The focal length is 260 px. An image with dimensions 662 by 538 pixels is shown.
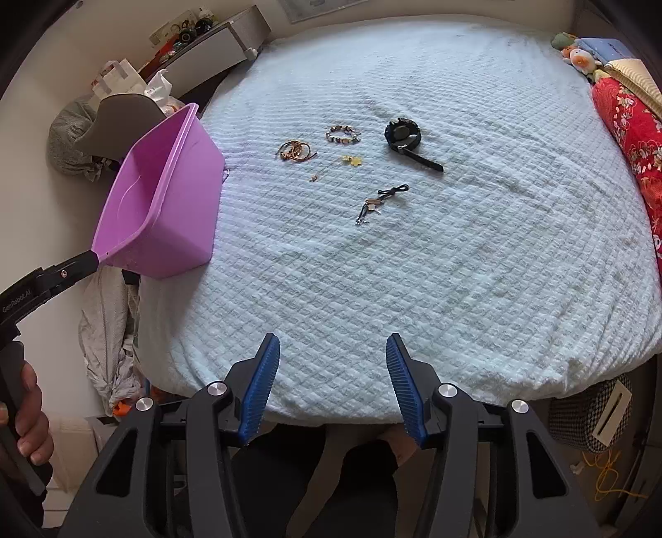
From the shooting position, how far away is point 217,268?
0.46 m

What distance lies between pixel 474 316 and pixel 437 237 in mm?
127

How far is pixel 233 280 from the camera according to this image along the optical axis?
1.433 feet

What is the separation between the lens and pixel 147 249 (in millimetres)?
350

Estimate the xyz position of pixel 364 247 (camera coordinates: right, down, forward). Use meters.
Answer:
(0.049, -0.053, 0.381)

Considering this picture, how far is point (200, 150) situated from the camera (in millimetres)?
430

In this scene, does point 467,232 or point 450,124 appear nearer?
point 467,232

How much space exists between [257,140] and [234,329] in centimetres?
45.1

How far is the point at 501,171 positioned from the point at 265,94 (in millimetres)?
696

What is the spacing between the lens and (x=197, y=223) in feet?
1.40

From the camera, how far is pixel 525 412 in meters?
0.06

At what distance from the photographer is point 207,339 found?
1.366ft

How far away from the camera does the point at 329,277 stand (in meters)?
0.38

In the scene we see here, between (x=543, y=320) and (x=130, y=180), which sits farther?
(x=130, y=180)

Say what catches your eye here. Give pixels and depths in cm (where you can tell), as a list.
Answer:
- beaded bracelet [342,135]
- black watch [404,137]: 41.8 cm
- gold chain [356,161]
- dark cord charm [379,203]
- pink plastic bin [182,232]: 37.9 cm

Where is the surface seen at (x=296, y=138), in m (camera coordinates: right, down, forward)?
(-0.079, -0.323, 0.503)

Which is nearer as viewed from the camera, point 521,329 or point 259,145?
point 521,329

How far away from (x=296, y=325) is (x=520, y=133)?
1.907ft
